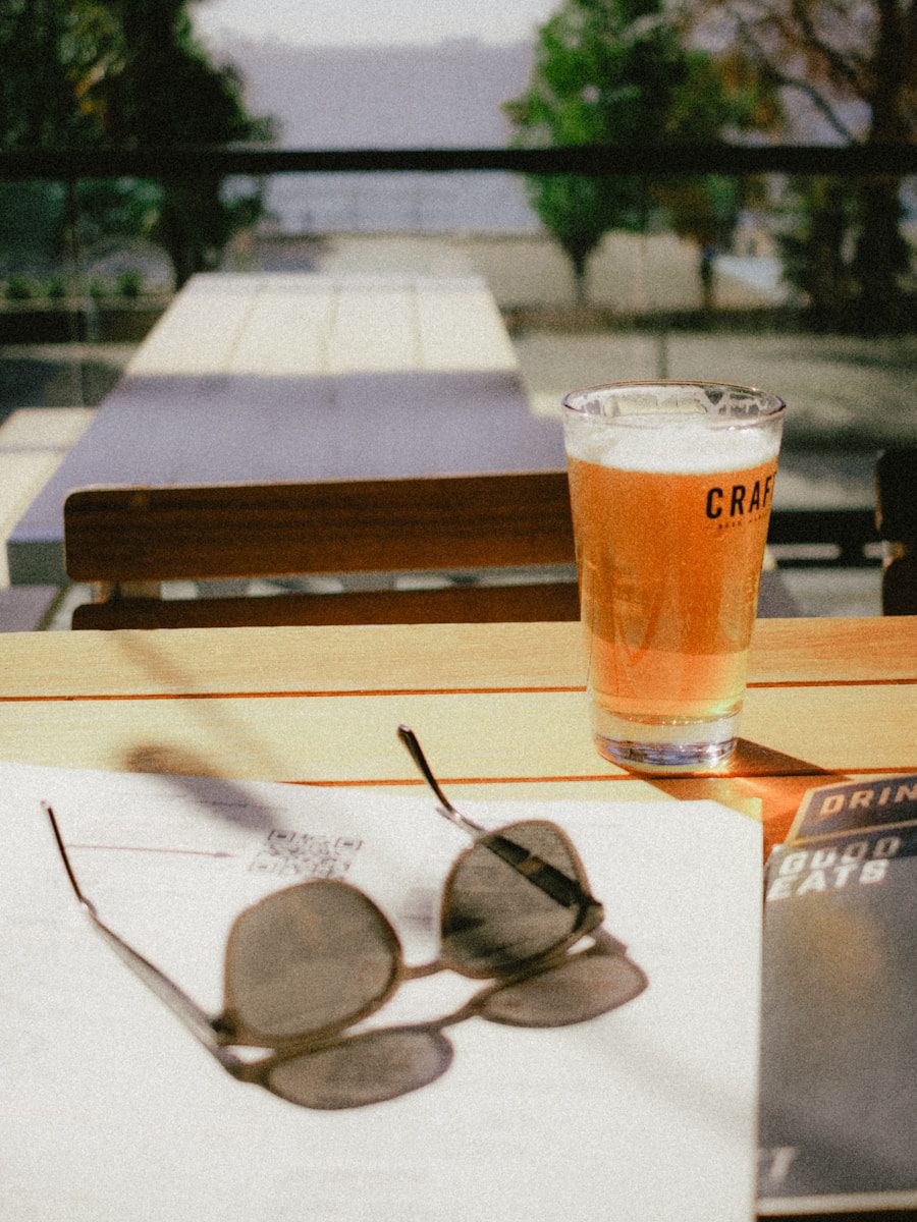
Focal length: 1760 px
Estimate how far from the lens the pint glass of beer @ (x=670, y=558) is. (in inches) 25.2 inches
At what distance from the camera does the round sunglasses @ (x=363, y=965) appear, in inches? 21.4 inches
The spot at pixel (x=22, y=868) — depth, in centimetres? 60.2 centimetres
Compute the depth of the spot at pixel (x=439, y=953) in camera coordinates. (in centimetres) 55.5 centimetres
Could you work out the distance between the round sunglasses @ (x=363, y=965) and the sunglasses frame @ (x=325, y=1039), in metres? 0.036 metres
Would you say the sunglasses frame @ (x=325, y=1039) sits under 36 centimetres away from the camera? nope
